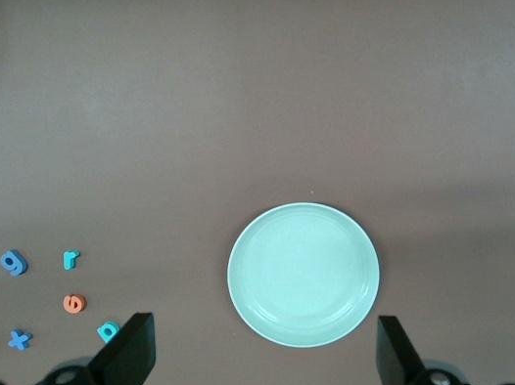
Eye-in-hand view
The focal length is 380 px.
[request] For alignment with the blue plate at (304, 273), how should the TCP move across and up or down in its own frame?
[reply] Move 1 in right and 4 in down.
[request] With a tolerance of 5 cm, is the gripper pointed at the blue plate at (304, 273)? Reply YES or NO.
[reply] NO
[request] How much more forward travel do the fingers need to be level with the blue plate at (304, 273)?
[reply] About 13 in, forward only.
